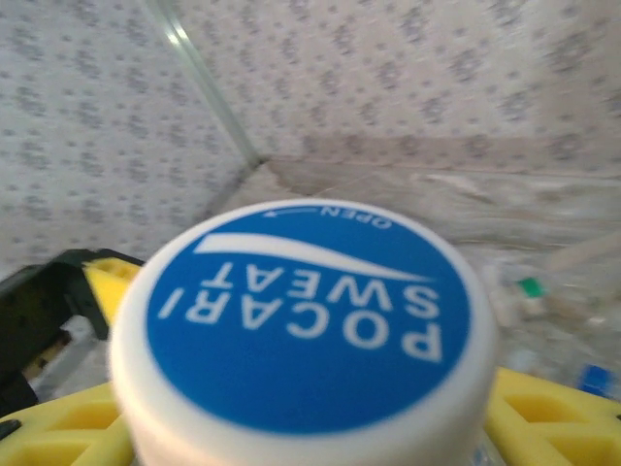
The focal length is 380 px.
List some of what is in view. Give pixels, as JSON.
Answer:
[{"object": "clear bottle", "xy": [306, 325]}]

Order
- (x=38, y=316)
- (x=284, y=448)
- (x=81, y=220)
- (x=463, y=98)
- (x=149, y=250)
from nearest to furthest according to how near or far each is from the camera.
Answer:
(x=284, y=448) < (x=38, y=316) < (x=463, y=98) < (x=81, y=220) < (x=149, y=250)

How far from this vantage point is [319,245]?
6.6 cm

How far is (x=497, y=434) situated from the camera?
0.059m

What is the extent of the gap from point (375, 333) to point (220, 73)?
846 millimetres

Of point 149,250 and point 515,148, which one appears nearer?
point 515,148

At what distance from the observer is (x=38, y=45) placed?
1.985 feet

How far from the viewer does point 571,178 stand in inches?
20.00

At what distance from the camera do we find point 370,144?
0.706 metres

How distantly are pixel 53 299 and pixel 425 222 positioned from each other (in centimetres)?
46.8

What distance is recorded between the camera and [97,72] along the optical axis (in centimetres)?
67.3

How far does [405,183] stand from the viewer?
2.107 ft

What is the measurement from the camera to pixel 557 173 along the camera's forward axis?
1.727 feet

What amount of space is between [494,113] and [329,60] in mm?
269

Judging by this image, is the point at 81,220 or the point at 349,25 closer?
the point at 349,25

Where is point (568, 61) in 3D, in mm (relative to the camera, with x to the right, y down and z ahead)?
(294, -197, 431)

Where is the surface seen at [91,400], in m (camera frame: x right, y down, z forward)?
(-0.040, 0.031, 0.069)
